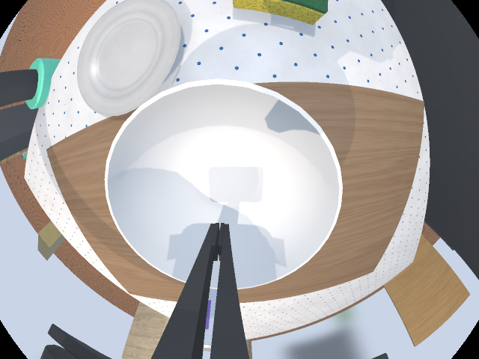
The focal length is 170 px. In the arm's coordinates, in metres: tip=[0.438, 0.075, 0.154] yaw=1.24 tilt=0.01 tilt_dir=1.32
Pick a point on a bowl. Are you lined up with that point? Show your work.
Bowl: pixel (225, 178)
Going straight down, the gripper lands at: (227, 171)
Offset right in the picture ≈ -0.003 m
Offset up in the picture ≈ -0.007 m
Picture right, in the arm's axes = (cos(yaw), sin(yaw)) = (cos(1.24), sin(1.24)) = (0.325, 0.946)
Picture up, in the arm's axes = (-sin(yaw), cos(yaw)) = (-0.946, 0.325)
Move = offset right × picture right + offset up × picture up = -0.003 × (0.325, 0.946) + (-0.007) × (-0.946, 0.325) = (0.006, -0.005) m
New position = tip + move = (0.438, 0.075) + (0.006, -0.005) = (0.444, 0.070) m
Distance to move = √(0.006² + (-0.005)²) = 0.008 m
Lined up (within 0.02 m)? 0.008 < 0.02, so yes
